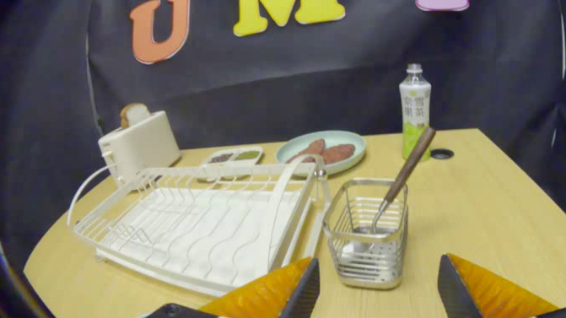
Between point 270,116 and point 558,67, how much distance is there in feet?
3.195

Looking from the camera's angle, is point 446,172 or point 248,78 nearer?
point 446,172

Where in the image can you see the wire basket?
(368, 241)

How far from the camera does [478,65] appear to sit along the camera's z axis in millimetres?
595

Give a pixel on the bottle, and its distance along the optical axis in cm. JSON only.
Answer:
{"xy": [414, 110], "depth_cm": 44.3}

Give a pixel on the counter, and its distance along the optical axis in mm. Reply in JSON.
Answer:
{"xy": [509, 224], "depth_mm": 241}

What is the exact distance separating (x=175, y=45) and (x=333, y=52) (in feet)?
1.845

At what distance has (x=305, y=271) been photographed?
0.131 meters

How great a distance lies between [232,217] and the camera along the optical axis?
0.434 metres

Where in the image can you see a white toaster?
(138, 144)

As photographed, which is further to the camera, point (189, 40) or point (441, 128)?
point (189, 40)

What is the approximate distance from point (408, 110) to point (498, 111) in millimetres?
457

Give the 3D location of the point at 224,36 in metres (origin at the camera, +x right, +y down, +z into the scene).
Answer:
(-0.222, -0.432, 0.779)

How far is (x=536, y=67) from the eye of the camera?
0.514 metres

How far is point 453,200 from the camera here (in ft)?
1.089

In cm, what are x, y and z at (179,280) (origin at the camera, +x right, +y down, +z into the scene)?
(-13.1, 14.7, 25.8)

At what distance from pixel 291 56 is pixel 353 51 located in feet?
0.601

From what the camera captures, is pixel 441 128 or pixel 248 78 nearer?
pixel 441 128

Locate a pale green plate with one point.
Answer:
[322,150]

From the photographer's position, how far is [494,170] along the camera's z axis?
363 millimetres

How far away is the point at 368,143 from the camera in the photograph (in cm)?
62.7

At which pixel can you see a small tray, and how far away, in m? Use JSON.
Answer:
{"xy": [234, 156], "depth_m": 0.714}

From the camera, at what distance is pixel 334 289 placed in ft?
0.842
